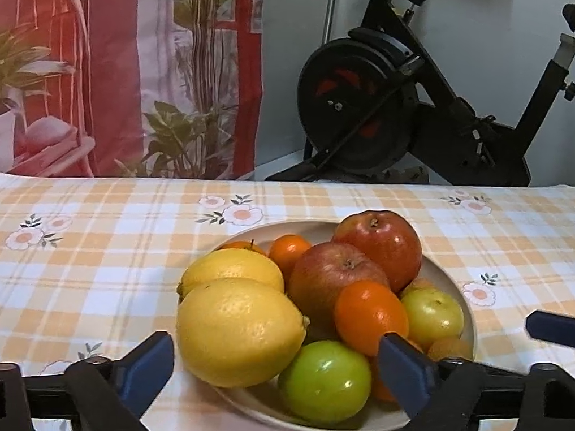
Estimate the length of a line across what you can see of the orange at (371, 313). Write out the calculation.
Real size: about 3.6 cm
Endpoints: (339, 334), (398, 298)
Size in the image = sqrt((398 - 339)^2 + (334 - 298)^2) = 69 px
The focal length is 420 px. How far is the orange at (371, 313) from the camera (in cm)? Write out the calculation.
Depth = focal length * real size / size in the image = 420 * 3.6 / 69 = 21.9 cm
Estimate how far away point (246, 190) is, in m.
0.447
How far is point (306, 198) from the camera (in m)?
0.443
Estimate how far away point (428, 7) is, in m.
1.277
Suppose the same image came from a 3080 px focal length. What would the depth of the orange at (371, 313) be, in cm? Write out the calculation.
Depth = focal length * real size / size in the image = 3080 * 3.6 / 69 = 160.7 cm
